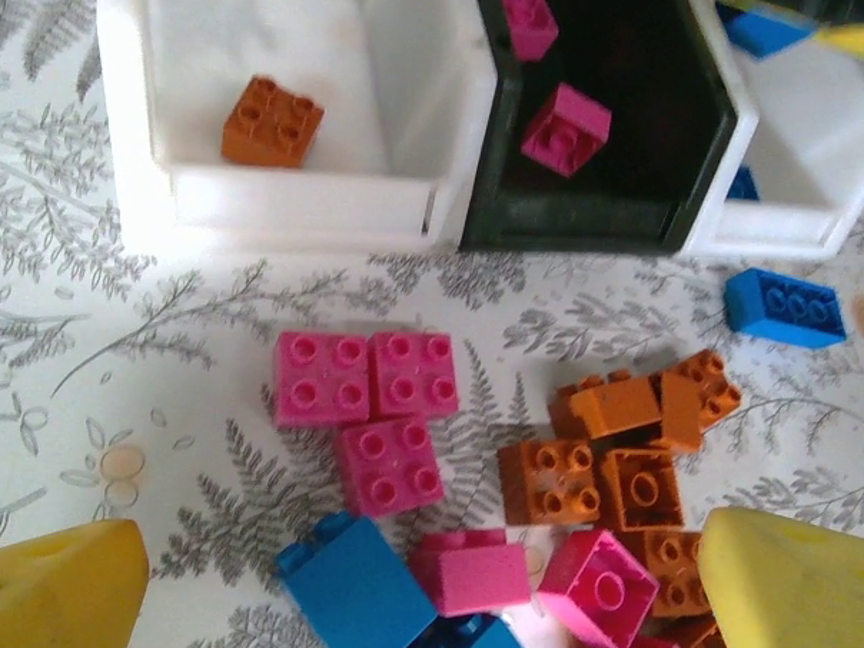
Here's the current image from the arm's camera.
If one sentence says the blue lego at (770, 305) is not left of centre and another says the blue lego at (770, 305) is not right of centre, which sentence is correct, the second or the first? Format: JSON
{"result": "the first"}
In normalised coordinates running from -1 at the left edge to +1 at the right edge, is the blue lego at (770, 305)'s horizontal coordinate negative or positive? Format: JSON
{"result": "positive"}
Would a line sliding down from the top of the photo reach the magenta-pink lego at (595, 588) before the blue lego at (770, 305)? Format: JSON
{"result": "no"}
If a photographer sorted just the blue brick at (359, 598) and the blue lego at (770, 305) into near and far layers, would the blue lego at (770, 305) go in the foreground or the background? Format: JSON
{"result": "the background"}
If a cursor moved straight across the picture from right to left, would it pass the blue brick at (359, 598) before the orange brick at (547, 477)? Format: JSON
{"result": "no"}
From the camera's view, which side of the blue brick at (359, 598) should you push, right or left, to slide it away from the orange brick at (547, 477)? Format: JSON
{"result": "right"}
